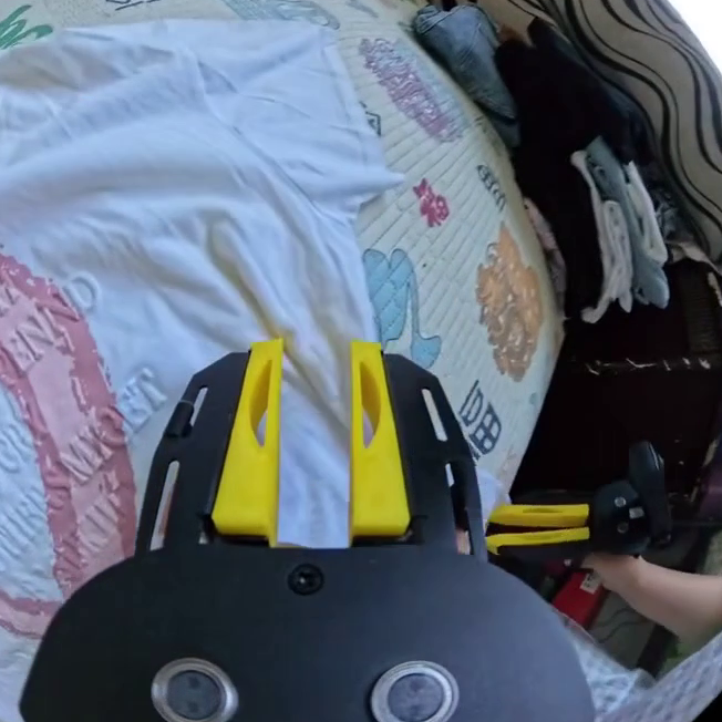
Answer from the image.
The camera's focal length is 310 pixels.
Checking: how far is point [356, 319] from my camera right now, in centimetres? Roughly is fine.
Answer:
Approximately 22 centimetres.
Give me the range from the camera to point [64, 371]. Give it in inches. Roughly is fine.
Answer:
4 inches from the camera.
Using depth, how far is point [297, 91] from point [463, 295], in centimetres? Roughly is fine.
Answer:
They're about 25 centimetres apart.
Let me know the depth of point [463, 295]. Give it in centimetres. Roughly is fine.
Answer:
I'd estimate 31 centimetres.
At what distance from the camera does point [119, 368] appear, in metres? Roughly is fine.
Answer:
0.13 metres or so.
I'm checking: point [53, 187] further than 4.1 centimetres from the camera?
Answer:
Yes.
